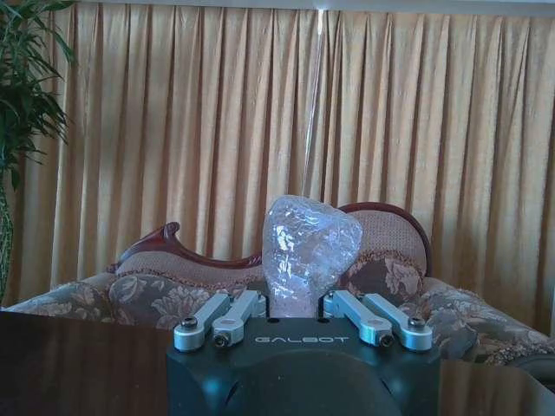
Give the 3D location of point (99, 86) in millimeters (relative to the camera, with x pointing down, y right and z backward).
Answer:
(-882, -1238, -2389)

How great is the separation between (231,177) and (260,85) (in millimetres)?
659

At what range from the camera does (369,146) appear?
230.3cm

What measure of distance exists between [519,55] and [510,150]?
0.63 meters

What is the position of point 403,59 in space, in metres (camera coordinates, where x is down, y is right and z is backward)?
(-1.019, 0.876, -2.274)

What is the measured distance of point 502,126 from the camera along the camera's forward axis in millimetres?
2237

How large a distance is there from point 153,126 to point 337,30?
4.680ft

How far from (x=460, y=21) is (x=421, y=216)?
1321 mm

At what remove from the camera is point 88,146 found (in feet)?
7.91

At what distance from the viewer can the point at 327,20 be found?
7.485 ft

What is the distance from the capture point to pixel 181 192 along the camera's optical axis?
7.777 feet

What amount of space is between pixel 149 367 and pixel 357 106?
216.5cm

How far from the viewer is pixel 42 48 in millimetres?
2339

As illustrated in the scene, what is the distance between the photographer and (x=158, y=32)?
7.709 ft

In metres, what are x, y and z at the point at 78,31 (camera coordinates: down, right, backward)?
(-1.269, -1.385, -2.384)

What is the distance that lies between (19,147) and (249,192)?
1.33 meters

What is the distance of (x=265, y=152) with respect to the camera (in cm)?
232.1

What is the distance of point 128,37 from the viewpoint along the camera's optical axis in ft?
7.75
